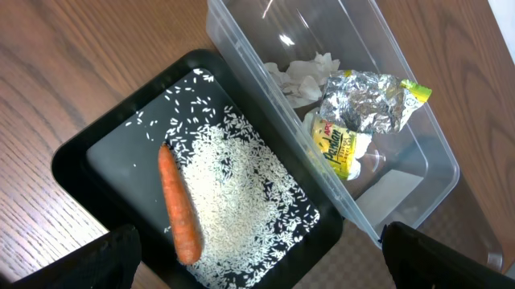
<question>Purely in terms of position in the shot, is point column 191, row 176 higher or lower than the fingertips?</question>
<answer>Point column 191, row 176 is higher in the shot.</answer>
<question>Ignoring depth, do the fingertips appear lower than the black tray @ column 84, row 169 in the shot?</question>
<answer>Yes.</answer>
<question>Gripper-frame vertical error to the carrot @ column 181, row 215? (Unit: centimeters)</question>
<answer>The TCP, moving up or down in the gripper's own frame to center on the carrot @ column 181, row 215, needs to go 11.4 cm down.</answer>
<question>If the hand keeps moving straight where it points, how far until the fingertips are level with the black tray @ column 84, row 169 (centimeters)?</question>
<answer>About 15.5 cm.</answer>
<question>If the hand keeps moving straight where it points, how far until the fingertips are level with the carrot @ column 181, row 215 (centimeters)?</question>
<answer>About 14.1 cm.</answer>
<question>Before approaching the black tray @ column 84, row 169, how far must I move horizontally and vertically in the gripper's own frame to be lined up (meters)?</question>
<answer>The alignment correction needed for the black tray @ column 84, row 169 in the gripper's frame is 0.178 m to the left and 0.067 m down.</answer>
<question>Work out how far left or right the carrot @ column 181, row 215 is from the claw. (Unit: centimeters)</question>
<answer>For the carrot @ column 181, row 215: 8.1 cm to the left.</answer>
